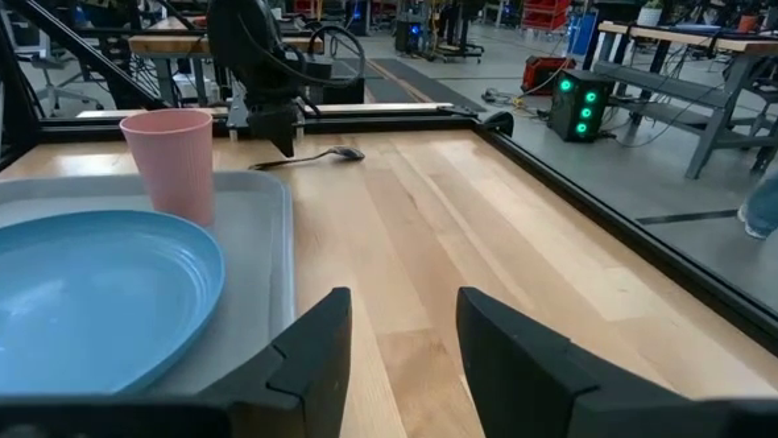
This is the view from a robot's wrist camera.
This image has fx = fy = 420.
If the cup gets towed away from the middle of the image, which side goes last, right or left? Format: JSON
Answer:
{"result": "right"}
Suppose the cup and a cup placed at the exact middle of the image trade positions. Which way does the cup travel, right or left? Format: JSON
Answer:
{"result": "right"}
